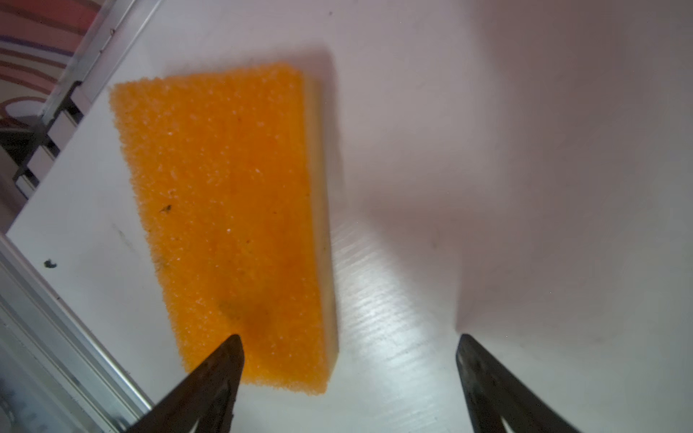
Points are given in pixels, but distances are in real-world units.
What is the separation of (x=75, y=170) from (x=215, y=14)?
10.3cm

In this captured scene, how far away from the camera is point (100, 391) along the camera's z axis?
16.3cm

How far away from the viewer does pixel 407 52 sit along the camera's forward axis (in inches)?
3.16

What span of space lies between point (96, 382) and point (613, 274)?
0.936ft

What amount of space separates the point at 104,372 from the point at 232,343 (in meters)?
0.147

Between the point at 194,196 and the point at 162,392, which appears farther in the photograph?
the point at 162,392

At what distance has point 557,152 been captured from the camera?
8.0cm

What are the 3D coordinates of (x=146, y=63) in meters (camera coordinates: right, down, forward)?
(-0.082, -0.056, 0.098)

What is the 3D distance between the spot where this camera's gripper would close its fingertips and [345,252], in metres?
0.036

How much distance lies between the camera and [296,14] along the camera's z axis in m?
0.083

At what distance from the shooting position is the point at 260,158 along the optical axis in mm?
78

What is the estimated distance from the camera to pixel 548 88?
0.076 metres

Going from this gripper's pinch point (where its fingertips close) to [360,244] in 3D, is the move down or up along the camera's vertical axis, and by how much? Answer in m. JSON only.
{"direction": "up", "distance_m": 0.038}

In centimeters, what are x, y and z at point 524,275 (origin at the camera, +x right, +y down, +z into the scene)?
(6.7, 2.3, 9.2)

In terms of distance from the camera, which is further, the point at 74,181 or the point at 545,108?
the point at 74,181

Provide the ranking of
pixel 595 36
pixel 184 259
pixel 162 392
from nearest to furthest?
pixel 595 36
pixel 184 259
pixel 162 392

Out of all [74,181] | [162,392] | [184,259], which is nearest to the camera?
[184,259]

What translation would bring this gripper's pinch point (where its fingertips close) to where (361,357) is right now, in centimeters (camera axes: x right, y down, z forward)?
(0.7, 1.4, 2.2)

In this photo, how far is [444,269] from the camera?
0.319 feet

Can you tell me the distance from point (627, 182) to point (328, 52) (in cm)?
10.7

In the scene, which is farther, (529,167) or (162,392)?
(162,392)

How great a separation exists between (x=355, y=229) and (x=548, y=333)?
0.086 metres

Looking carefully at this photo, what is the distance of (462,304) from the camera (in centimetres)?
10.0

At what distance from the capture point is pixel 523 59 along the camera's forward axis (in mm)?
75

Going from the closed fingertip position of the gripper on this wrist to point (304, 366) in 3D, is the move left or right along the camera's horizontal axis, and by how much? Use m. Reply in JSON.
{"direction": "left", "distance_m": 0.017}

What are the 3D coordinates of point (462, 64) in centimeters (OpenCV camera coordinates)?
(3.7, -4.5, 7.8)

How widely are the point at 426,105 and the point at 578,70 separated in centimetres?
4.4
